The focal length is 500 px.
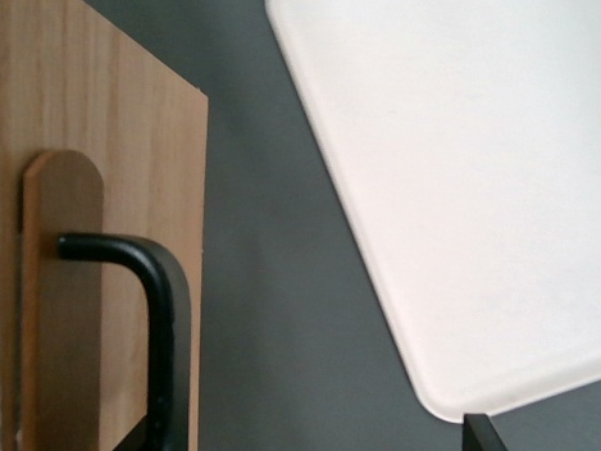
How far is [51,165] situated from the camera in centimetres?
14.3

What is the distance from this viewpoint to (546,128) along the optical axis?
36.1 cm

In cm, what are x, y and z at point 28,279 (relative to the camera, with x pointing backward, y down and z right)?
(-13.5, 1.5, -7.1)

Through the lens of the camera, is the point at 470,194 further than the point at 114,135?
Yes

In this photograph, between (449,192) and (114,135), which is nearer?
(114,135)

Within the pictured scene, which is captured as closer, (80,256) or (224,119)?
(80,256)

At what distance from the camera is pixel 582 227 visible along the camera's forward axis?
35.6 centimetres

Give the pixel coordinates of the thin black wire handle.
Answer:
[164, 369]

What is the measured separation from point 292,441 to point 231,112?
274mm

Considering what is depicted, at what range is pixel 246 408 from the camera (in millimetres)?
408

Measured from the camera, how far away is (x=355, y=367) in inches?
15.38

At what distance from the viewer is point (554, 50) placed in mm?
359

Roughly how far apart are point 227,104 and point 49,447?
313mm

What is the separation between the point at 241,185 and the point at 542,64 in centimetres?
24.9

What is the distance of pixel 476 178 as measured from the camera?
37.1cm

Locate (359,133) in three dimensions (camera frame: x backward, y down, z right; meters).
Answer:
(-0.387, -0.071, 0.046)

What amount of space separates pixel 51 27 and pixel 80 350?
9.5cm

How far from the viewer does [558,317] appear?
1.181ft
